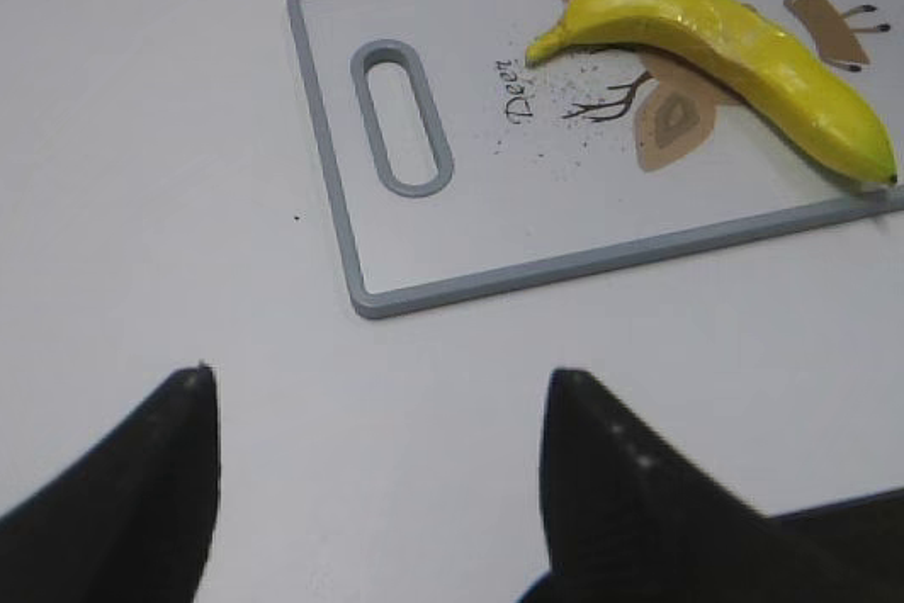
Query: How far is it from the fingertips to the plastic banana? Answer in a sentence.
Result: The distance separating the plastic banana from the fingertips is 36.2 cm.
